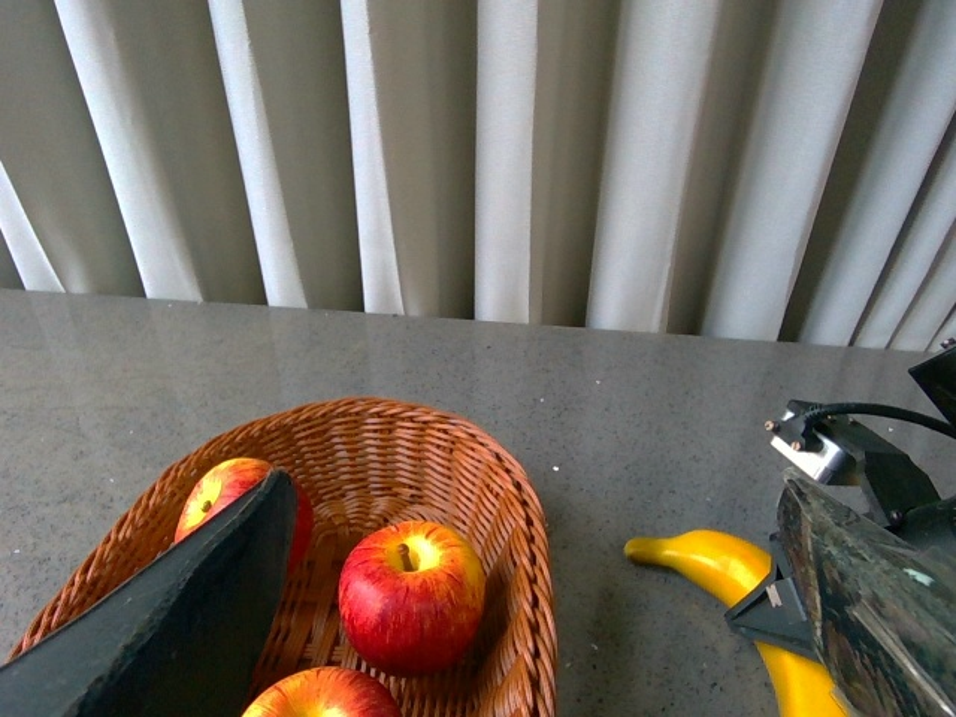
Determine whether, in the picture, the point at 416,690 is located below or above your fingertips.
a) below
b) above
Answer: a
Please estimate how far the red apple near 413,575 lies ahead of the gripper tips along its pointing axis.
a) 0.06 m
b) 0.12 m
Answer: b
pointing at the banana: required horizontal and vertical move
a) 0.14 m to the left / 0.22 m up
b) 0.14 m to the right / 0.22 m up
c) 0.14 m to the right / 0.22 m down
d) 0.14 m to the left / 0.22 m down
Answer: c
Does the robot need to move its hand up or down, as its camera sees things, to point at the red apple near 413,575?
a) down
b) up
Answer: a
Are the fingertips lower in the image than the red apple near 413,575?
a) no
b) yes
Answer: a
